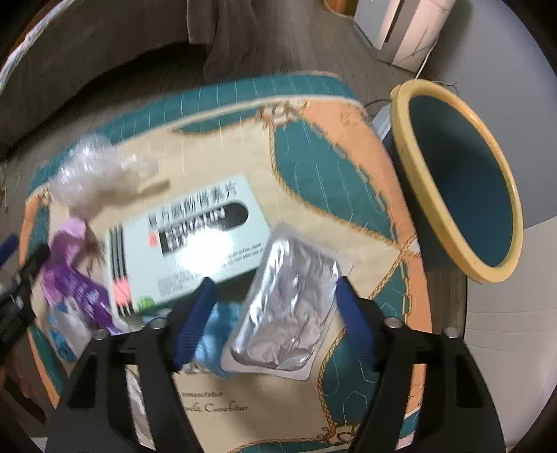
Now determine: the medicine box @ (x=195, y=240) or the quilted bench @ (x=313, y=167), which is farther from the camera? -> My answer is the quilted bench.
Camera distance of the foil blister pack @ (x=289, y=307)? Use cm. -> Close to 11.7 cm.
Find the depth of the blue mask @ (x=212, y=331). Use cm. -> The camera is 11.8 cm from the blue mask @ (x=212, y=331).
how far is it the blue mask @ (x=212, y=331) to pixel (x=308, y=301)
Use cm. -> It's about 6.2 cm.
